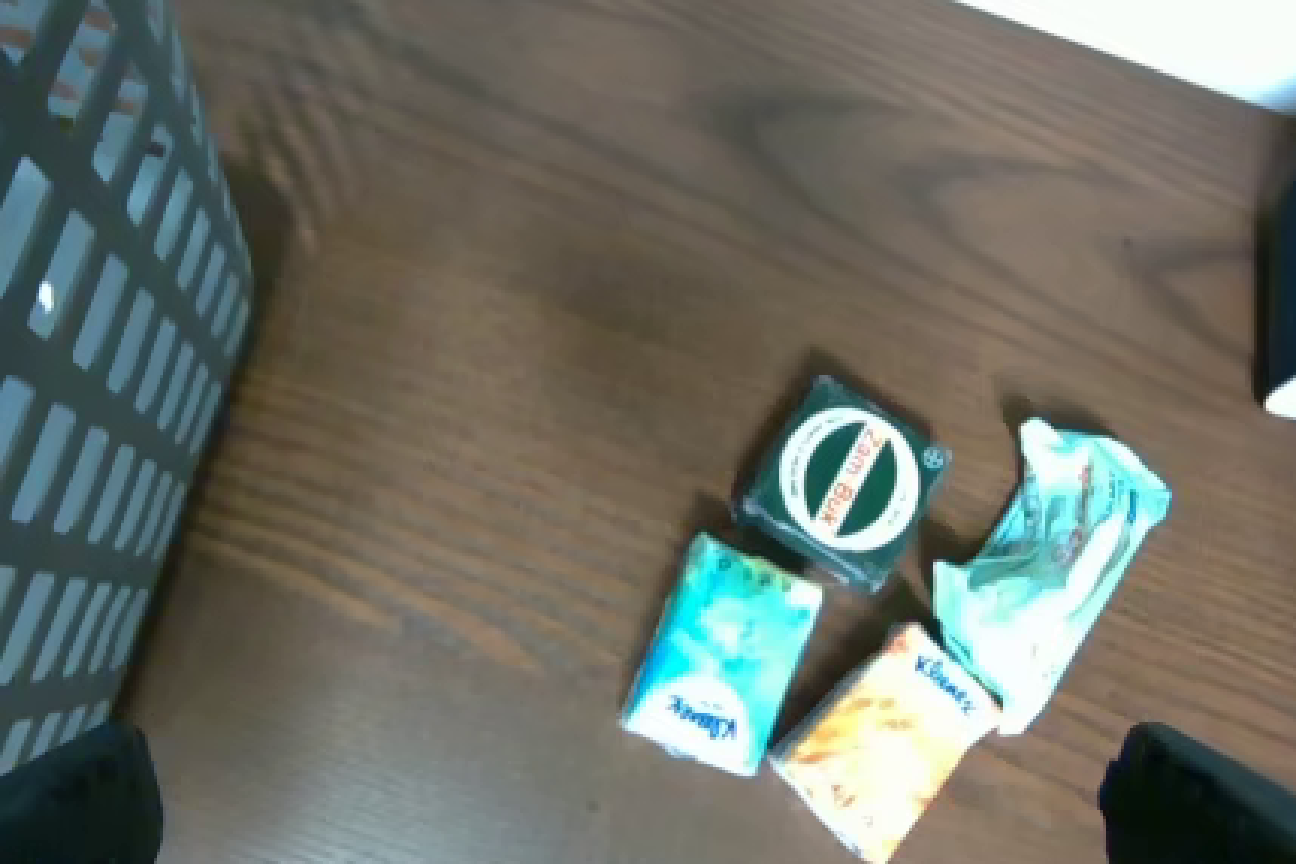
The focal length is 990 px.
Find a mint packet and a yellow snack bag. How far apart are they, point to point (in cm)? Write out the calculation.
Mint packet: at (741, 611), depth ≈ 35.7 cm
Yellow snack bag: at (874, 750), depth ≈ 35.2 cm
Difference in the image plane ≈ 6.8 cm
Depth difference = 35.7 - 35.2 = 0.5 cm
Distance = √(difference in the image plane² + depth difference²) = √(6.8² + 0.5²) = 6.8 cm
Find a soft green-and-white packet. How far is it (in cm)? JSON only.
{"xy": [1016, 602], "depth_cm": 36.2}
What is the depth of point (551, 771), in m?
0.368
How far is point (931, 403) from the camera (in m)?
0.417
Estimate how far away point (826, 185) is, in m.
0.435
